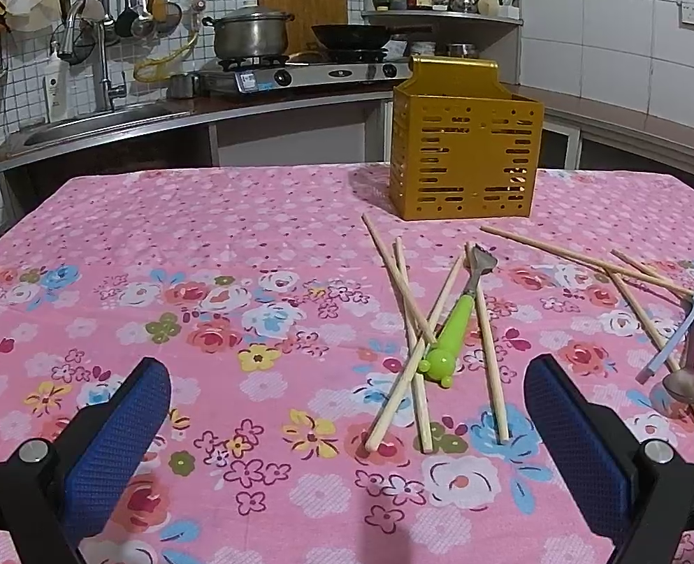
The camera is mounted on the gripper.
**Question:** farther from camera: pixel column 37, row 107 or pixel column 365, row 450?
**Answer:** pixel column 37, row 107

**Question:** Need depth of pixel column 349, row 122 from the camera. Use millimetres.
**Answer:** 1358 mm

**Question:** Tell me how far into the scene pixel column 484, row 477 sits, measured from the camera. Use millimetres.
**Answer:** 186 mm

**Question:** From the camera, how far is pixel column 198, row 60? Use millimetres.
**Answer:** 1407 mm

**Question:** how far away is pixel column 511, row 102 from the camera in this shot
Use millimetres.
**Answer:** 388 mm

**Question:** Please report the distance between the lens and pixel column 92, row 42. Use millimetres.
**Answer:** 1113 mm

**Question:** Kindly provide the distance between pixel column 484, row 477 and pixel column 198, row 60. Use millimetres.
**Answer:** 1654 mm

